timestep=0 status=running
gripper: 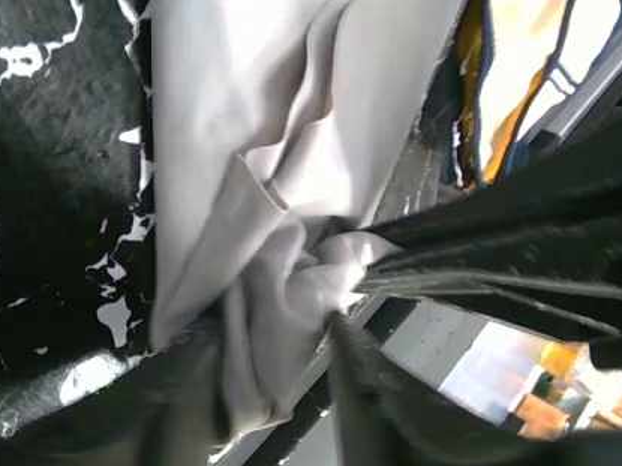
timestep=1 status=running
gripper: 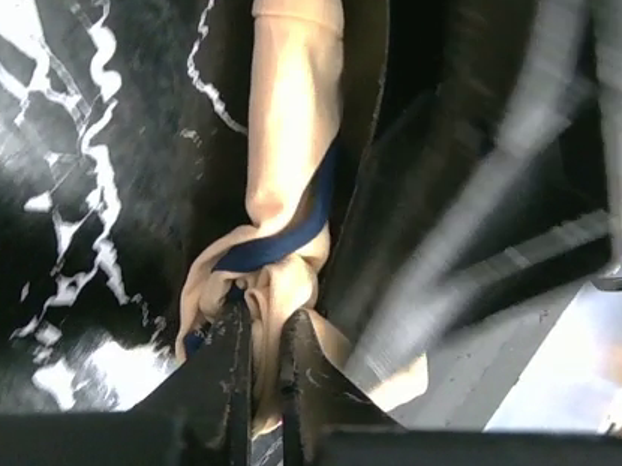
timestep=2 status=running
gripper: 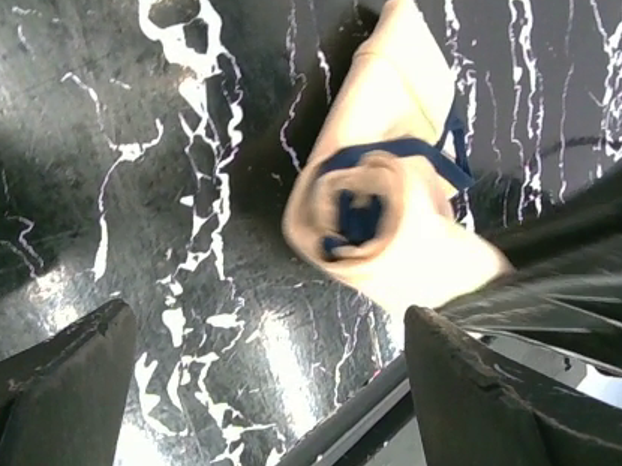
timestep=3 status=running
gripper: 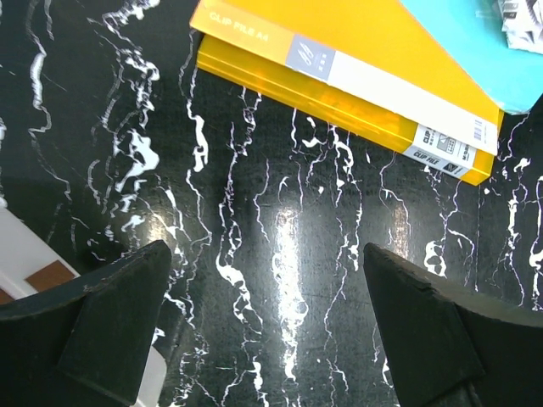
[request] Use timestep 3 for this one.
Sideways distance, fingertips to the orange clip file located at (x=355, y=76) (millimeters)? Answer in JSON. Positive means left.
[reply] {"left_mm": -77}
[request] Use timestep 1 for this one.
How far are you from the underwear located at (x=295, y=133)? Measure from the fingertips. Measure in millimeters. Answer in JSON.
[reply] {"estimate_mm": 48}
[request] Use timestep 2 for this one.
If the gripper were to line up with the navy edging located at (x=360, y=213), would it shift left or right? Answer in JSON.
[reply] {"estimate": "right"}
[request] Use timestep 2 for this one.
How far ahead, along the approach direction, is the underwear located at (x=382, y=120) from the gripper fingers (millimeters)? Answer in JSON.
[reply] {"estimate_mm": 90}
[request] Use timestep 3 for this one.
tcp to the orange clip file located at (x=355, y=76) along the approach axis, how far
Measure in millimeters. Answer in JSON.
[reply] {"estimate_mm": 206}
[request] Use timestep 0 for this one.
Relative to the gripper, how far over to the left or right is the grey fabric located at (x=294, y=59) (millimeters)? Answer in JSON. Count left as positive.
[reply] {"left_mm": -5}
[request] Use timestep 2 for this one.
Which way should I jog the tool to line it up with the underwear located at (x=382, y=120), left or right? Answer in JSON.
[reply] {"estimate": "right"}
